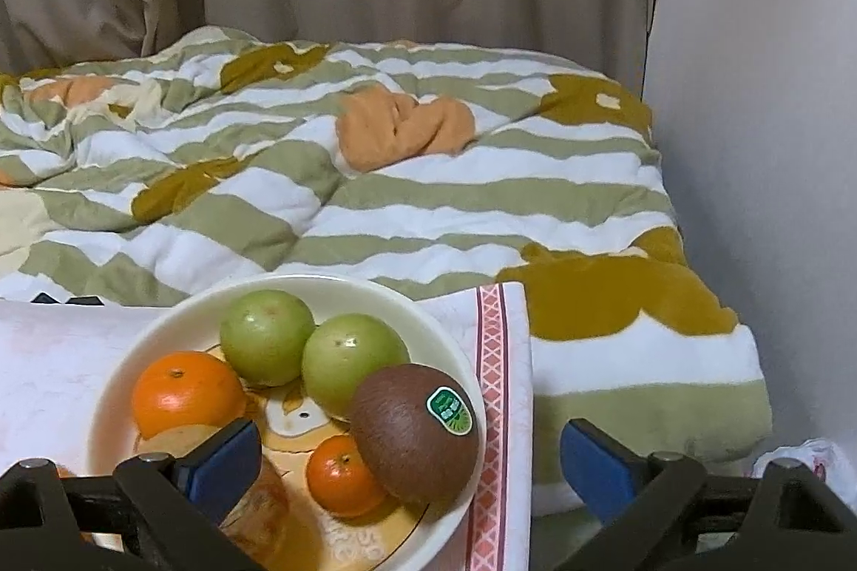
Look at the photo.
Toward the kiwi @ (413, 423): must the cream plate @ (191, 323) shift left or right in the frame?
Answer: right
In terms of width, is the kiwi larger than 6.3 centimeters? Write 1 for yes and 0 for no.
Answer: 0
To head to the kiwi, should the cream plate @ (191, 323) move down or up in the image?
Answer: down
